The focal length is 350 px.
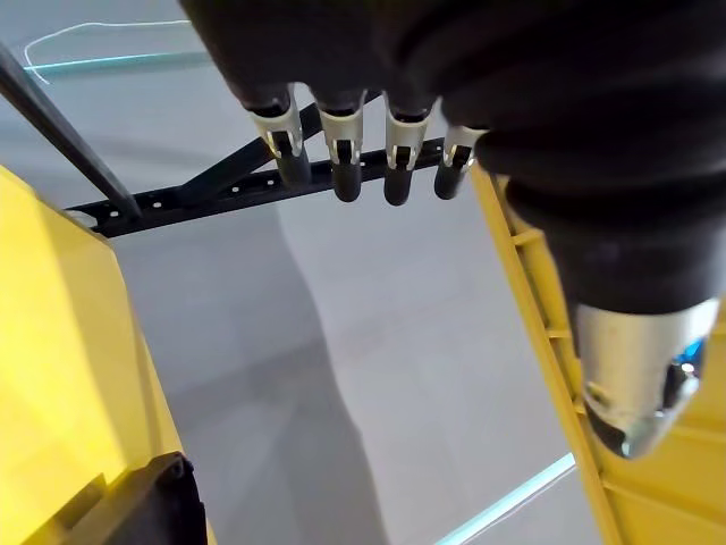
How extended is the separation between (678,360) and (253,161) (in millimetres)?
475

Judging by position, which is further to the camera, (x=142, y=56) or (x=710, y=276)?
(x=142, y=56)

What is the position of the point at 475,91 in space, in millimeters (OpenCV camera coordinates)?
(15, -30, 53)

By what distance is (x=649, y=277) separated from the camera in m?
0.06

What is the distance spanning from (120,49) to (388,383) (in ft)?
3.01

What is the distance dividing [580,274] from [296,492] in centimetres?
79.9

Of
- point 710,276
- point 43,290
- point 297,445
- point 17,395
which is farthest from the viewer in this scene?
point 297,445

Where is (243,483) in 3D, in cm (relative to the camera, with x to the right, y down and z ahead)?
(-24.8, 37.0, 69.6)

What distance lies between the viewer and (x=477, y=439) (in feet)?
2.92

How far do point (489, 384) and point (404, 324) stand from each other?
283mm

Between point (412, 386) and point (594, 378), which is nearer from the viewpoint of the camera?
point (594, 378)

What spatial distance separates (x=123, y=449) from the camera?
0.29 m

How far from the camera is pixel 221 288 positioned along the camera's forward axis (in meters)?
0.73

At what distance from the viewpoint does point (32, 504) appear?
6.64 inches

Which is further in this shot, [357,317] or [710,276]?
[357,317]

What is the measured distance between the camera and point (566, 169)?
0.178 ft

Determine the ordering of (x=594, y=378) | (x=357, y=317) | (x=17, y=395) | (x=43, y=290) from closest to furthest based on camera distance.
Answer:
(x=594, y=378) → (x=17, y=395) → (x=43, y=290) → (x=357, y=317)

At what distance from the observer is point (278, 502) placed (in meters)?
0.71

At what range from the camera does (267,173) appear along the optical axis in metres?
0.55

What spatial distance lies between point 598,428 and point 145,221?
534 millimetres

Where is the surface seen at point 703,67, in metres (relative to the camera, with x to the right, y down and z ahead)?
(0.039, -0.026, 0.041)

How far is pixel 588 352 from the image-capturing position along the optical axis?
8.5 centimetres

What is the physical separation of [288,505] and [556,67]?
0.84 meters
